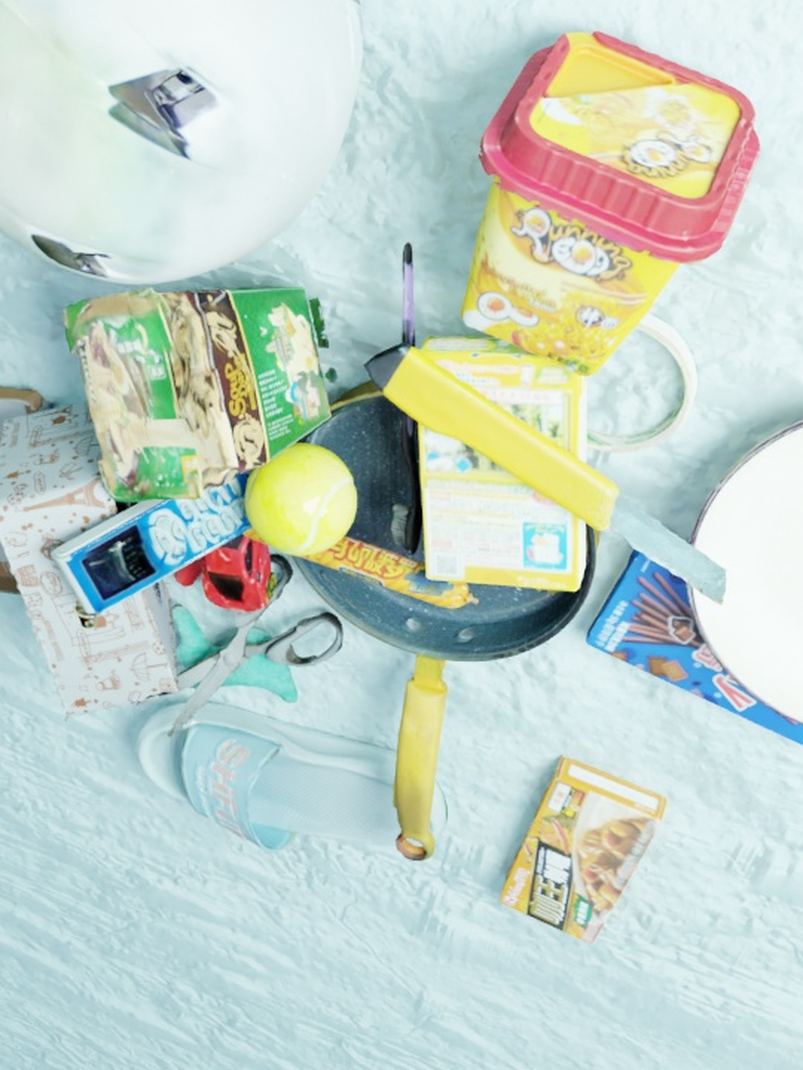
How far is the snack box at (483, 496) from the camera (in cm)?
74.5
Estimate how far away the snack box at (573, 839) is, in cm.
96.7
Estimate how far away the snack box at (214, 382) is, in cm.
78.1
